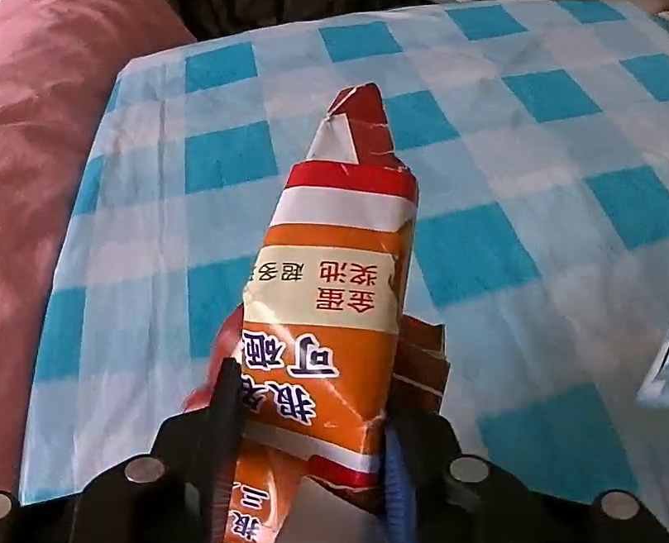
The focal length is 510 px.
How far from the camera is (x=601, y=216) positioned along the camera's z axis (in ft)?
0.81

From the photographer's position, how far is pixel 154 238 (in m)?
0.27

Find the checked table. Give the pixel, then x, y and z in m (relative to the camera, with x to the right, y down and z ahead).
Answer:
[551, 171], at (0.126, -0.056, 0.272)

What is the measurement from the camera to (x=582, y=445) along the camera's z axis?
0.18 m

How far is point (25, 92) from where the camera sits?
0.33m

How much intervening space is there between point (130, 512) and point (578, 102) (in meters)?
0.35

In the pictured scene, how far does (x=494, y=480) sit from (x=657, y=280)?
20.0cm

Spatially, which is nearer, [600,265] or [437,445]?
[437,445]

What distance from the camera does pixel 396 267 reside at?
104 mm

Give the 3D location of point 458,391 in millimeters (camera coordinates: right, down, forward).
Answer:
(51, 49, 202)

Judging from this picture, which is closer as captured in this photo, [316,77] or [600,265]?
[600,265]

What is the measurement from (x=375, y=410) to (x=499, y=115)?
0.26 meters

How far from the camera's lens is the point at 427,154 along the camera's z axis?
28.7cm

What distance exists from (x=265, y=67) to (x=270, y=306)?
30.3 centimetres

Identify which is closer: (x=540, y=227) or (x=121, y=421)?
(x=121, y=421)

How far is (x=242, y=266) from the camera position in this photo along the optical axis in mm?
251

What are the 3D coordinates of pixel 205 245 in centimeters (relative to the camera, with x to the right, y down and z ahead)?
(-6.7, -1.3, 26.0)

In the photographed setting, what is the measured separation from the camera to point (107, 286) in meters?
0.25
